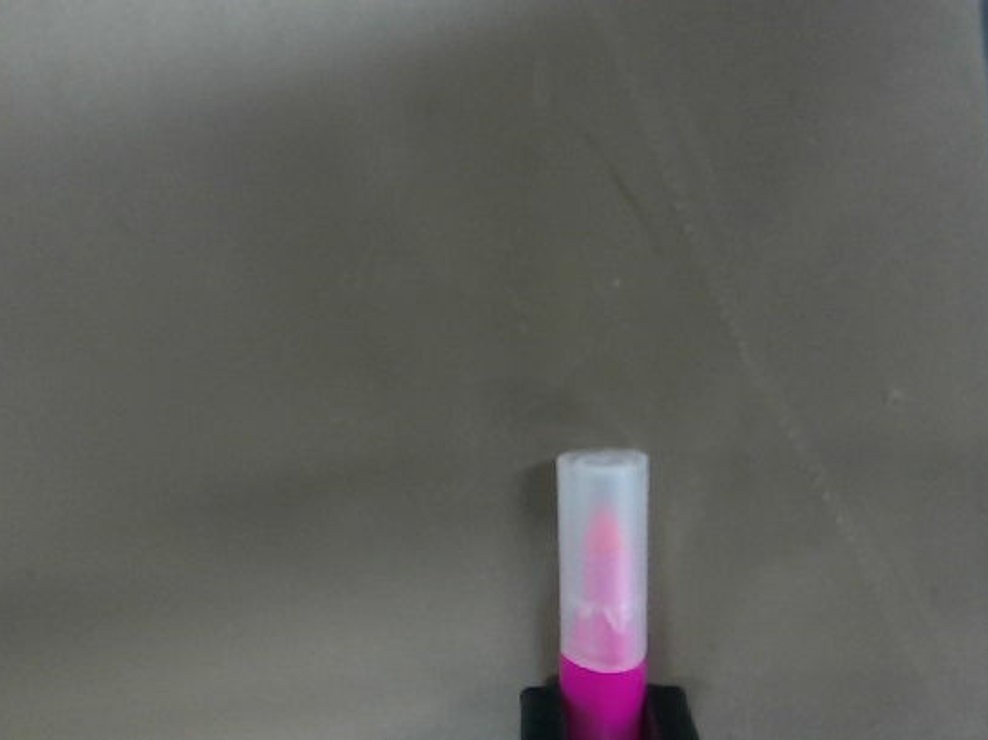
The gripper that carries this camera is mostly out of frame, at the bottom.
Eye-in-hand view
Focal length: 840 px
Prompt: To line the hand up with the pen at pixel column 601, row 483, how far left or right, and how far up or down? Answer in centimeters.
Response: Move the gripper 0 centimeters left and 5 centimeters up.

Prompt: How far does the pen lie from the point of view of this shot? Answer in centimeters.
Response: 14 centimeters from the camera.

